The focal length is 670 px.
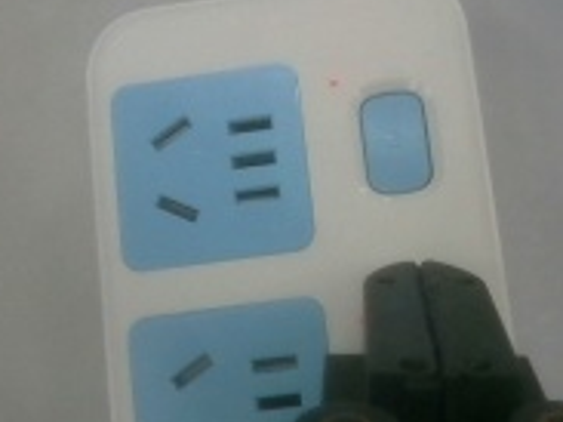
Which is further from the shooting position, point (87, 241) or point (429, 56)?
point (87, 241)

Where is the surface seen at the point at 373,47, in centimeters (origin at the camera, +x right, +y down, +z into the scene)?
(1.7, -2.9, 12.1)

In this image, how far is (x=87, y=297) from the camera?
0.151m

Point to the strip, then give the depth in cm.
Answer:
(293, 211), 11.7 cm

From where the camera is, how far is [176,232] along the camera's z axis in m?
0.119

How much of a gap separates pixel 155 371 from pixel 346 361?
43 millimetres

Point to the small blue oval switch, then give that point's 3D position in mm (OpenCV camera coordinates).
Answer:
(395, 140), at (20, -12, 116)

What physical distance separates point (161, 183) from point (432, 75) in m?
0.051

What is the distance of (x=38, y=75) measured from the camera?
0.534 feet

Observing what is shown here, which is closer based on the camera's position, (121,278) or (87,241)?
(121,278)

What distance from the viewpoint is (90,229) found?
0.153 meters

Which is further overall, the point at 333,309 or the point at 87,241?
the point at 87,241

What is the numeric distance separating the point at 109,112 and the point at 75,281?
0.044m

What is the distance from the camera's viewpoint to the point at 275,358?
0.367 feet

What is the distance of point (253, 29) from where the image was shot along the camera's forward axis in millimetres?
125

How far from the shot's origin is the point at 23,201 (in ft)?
0.517

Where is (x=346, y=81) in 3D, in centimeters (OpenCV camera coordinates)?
(1.2, -2.3, 12.0)

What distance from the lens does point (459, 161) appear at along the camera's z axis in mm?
114
